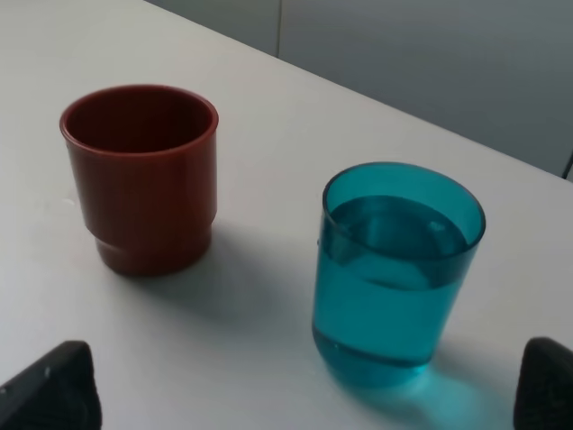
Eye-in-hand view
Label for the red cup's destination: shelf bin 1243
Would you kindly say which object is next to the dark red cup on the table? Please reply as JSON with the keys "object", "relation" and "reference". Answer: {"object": "teal translucent cup", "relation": "next to", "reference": "dark red cup"}
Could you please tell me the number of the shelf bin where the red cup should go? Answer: The red cup should go in shelf bin 1243.
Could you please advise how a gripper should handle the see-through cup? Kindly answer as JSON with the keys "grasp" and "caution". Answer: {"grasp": "hold it gently around the sides and keep it upright", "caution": "move slowly, as it may contain liquid that could spill"}
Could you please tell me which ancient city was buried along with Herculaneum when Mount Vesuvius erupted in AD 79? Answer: Pompeii
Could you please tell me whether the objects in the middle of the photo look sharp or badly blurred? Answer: Fairly sharp
Which is closer to where the photo was taken from, the cup at column 395, row 269 or the point at column 140, row 348? Answer: the cup at column 395, row 269
